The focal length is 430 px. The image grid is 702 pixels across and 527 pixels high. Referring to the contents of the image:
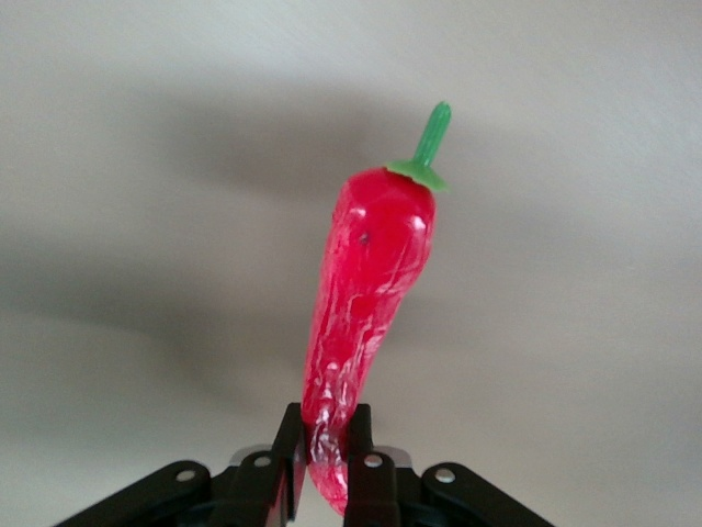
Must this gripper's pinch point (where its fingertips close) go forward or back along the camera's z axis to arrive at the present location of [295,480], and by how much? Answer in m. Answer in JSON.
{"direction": "back", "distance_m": 0.032}

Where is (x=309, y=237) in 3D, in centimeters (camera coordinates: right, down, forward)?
(-2.1, -1.4, 20.1)

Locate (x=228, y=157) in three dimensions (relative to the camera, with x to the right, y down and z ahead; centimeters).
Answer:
(-5.4, -4.7, 18.1)

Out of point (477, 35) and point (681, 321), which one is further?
point (681, 321)

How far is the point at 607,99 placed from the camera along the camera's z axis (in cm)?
19.0

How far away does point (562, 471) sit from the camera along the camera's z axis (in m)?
0.297

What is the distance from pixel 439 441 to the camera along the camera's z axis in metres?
0.264

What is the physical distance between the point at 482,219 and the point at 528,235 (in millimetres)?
27

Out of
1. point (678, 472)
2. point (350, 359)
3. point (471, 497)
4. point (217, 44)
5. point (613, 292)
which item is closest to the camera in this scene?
point (471, 497)

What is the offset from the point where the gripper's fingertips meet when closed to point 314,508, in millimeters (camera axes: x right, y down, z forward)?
(-16, 96, 113)

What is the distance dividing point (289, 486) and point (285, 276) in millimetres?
104

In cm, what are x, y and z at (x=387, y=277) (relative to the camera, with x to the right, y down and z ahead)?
(0.9, 0.2, 11.0)

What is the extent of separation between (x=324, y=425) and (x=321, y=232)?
93 millimetres

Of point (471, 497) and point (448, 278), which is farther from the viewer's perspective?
point (448, 278)

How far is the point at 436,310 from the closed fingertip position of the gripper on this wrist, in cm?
8.8

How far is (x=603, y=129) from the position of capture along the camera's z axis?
0.196 m

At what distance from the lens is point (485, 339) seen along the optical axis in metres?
0.234

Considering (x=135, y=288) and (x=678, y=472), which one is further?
(x=678, y=472)

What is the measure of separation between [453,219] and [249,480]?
14.4cm

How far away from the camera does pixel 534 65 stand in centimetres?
18.0

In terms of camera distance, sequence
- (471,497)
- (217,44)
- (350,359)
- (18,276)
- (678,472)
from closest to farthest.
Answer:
(471,497), (350,359), (217,44), (18,276), (678,472)

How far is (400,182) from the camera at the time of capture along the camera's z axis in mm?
107

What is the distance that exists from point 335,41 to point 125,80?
83mm

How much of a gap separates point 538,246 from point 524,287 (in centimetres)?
2.3

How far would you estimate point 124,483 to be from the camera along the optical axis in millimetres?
251

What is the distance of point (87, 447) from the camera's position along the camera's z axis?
0.237 m

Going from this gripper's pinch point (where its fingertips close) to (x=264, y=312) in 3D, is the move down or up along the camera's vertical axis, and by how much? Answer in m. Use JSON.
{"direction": "up", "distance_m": 0.040}
